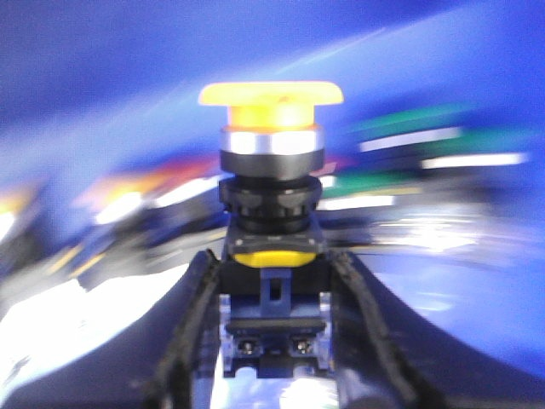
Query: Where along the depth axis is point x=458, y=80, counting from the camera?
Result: 23.9 centimetres from the camera.
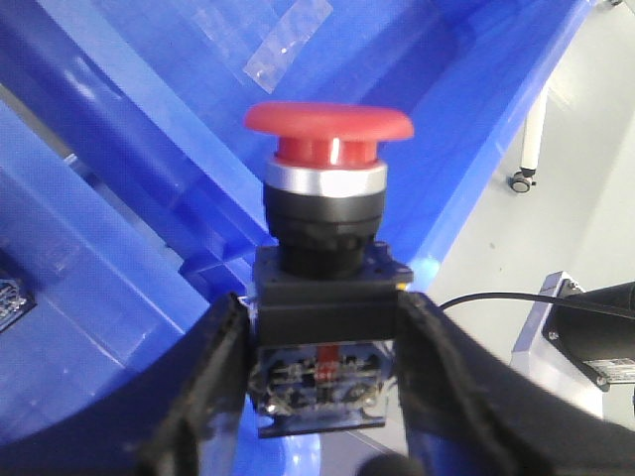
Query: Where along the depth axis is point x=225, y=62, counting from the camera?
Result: 39.4 centimetres from the camera.
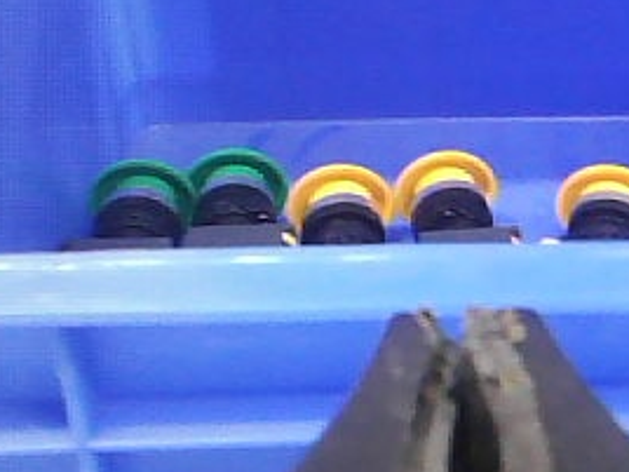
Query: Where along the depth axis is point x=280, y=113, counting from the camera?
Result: 49.7 centimetres from the camera.
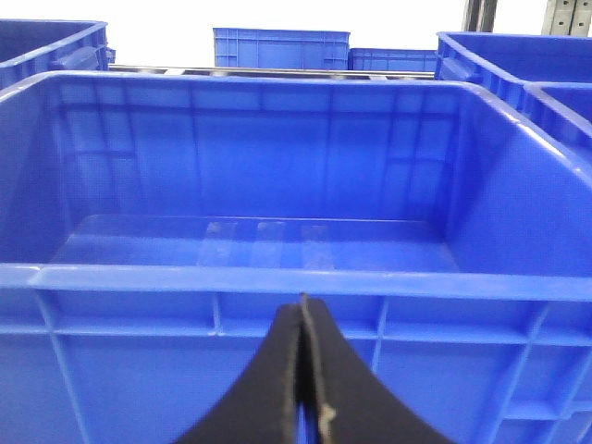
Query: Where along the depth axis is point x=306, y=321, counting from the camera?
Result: 10.0 centimetres from the camera.
